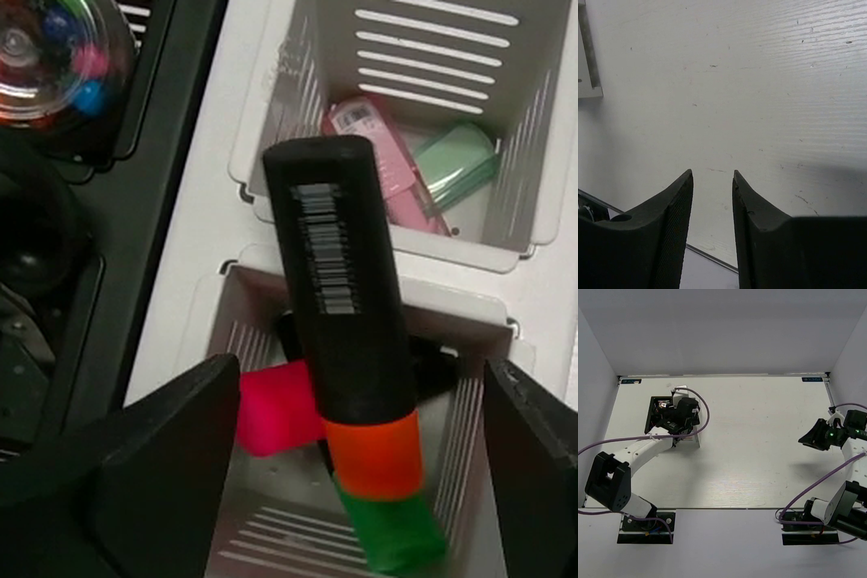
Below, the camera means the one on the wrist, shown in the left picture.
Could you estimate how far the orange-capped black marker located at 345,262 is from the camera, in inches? 5.5
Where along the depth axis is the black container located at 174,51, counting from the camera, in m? 0.170
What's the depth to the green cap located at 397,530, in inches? 6.7
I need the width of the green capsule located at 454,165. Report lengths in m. 0.031
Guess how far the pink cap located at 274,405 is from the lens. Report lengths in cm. 16.8
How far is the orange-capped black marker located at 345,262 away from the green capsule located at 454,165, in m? 0.132
